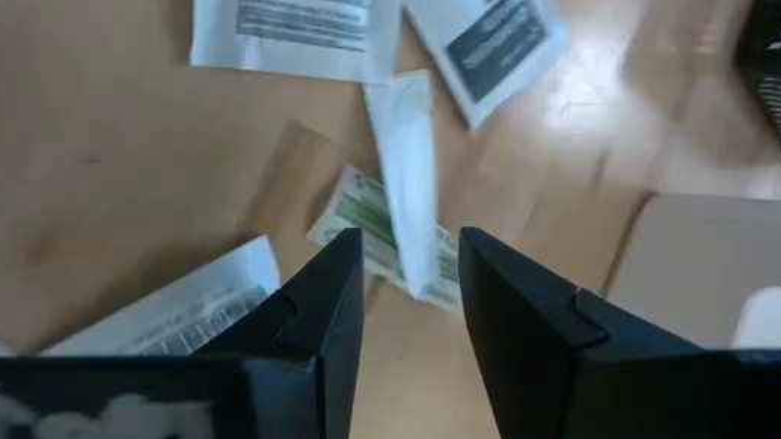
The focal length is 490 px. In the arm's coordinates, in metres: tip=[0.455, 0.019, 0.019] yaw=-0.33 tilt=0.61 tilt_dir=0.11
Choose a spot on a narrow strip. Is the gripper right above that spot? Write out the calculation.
Narrow strip: pixel (403, 174)
Going straight down, the gripper lands at: (358, 228)
Error right in the image ≈ 0.012 m
Error up in the image ≈ 0.014 m
Image right, in the arm's axes = (cos(yaw), sin(yaw)) = (cos(-0.33), sin(-0.33)) = (0.946, -0.324)
Image up, in the arm's axes = (-sin(yaw), cos(yaw)) = (0.324, 0.946)
Move = error right · image right + error up · image up = 0.012 · (0.946, -0.324) + 0.014 · (0.324, 0.946) = (0.016, 0.009) m
Goal = tip + move = (0.455, 0.019) + (0.016, 0.009) = (0.471, 0.028) m
Distance to move = √(0.016² + 0.009²) = 0.018 m
Lined up (within 0.02 m)? 0.018 < 0.02, so yes
